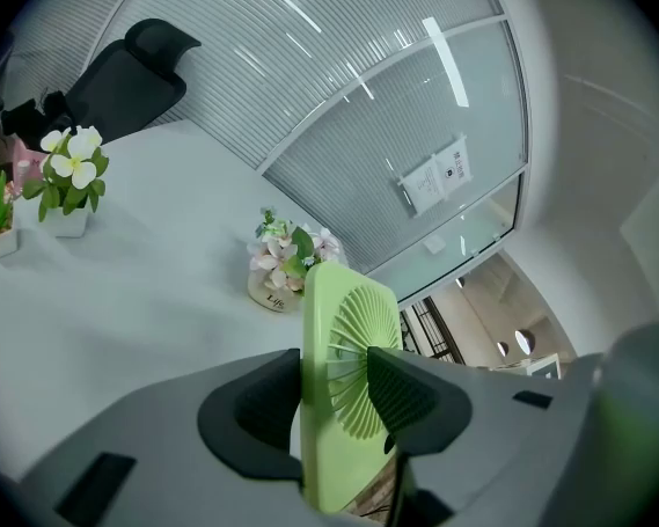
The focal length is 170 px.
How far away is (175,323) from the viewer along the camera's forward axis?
0.202 meters

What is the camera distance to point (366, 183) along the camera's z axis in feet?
2.916

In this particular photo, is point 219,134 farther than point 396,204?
No

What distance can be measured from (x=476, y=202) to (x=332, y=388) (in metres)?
1.601

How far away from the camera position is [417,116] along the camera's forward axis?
2.113 feet

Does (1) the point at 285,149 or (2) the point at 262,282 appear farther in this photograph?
(1) the point at 285,149

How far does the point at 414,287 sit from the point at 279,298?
2128 millimetres

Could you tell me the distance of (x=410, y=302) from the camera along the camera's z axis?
85.29 inches

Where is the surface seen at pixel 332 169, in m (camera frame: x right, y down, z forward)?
(0.015, -0.463, 0.803)

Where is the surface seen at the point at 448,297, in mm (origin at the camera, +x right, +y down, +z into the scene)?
(4171, 1170, 5337)

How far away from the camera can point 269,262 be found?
262 millimetres

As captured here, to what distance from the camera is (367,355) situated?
9.3 centimetres

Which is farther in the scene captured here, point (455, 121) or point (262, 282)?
point (455, 121)

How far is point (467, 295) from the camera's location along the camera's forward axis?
18.165 feet

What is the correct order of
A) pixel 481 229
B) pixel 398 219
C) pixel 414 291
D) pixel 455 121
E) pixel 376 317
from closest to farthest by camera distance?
1. pixel 376 317
2. pixel 455 121
3. pixel 398 219
4. pixel 481 229
5. pixel 414 291

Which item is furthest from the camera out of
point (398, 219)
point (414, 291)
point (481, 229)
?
point (414, 291)

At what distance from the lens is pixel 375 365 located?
85 millimetres

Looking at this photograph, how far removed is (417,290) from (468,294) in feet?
17.753

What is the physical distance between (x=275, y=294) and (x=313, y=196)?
2.272 ft

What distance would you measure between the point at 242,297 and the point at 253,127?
684 millimetres

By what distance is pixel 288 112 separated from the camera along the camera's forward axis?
571 mm

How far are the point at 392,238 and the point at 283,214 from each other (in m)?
0.852

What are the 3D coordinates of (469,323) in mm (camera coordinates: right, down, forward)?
(4676, 2008, 4708)
